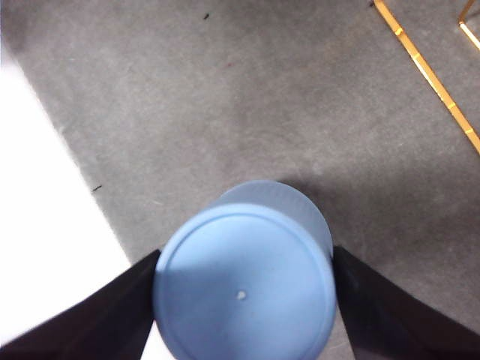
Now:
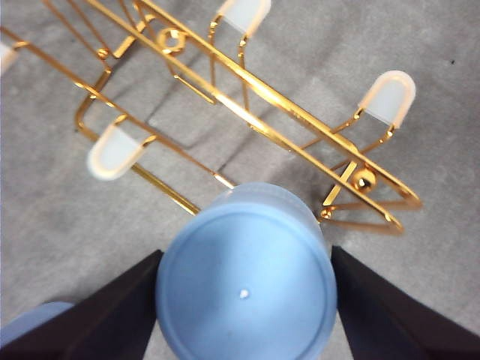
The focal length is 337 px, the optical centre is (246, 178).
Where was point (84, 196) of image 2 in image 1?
[352, 84]
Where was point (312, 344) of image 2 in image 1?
moved
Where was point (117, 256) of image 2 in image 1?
[364, 167]
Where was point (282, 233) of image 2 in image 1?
moved
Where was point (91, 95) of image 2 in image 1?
out of view
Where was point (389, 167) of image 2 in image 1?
out of view
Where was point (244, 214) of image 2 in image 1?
moved
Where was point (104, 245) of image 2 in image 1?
[354, 149]
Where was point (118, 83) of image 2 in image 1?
out of view
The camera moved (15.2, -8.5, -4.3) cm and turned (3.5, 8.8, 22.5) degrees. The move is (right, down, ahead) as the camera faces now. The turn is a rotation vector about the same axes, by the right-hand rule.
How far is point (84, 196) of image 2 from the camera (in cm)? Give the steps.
In image 1: (352, 84)
Lens distortion: small
Corrected for the turn = (352, 84) rotated by (-3.5, -8.8, -22.5) degrees = (260, 86)
Parallax in x = 260 - 84 = 176 px
Pixels from centre = 260 - 246 = 14 px
Depth = (focal length * move right - pixels from centre * move ahead) / parallax = (337 * 15.2 - 14 * (-4.3)) / 176 = (5122.4 - (-60.2)) / 176 = 5182.6 / 176 = 29.4 cm
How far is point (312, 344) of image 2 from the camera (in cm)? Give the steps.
In image 1: it moved, so can't triangulate
Depth by eye: about 10.7 cm
